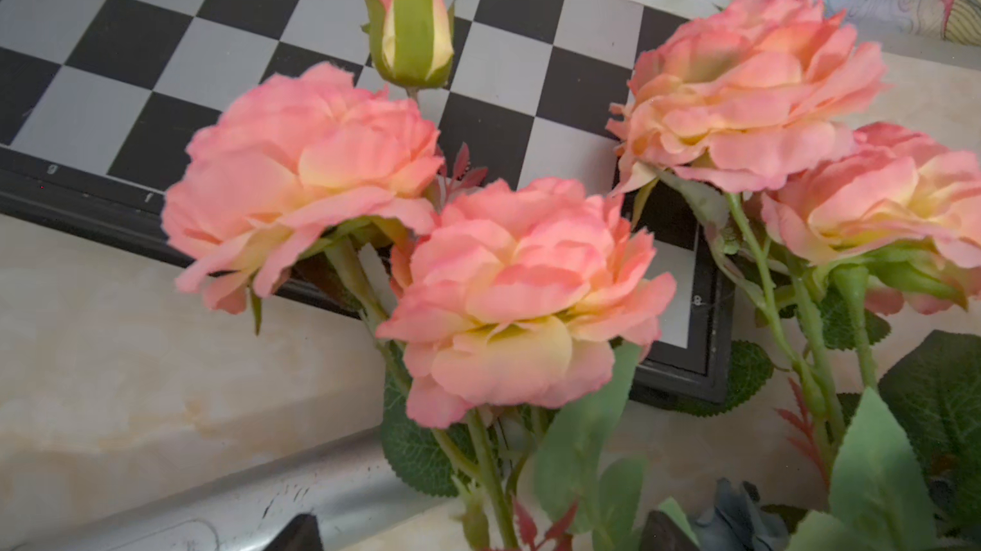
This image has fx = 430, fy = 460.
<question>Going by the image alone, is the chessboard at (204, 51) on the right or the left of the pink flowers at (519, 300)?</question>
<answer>left</answer>
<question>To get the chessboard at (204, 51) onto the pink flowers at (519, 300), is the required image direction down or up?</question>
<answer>down</answer>
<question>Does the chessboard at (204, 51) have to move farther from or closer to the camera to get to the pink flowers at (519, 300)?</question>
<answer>closer</answer>
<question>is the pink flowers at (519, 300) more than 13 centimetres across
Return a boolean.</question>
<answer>false</answer>
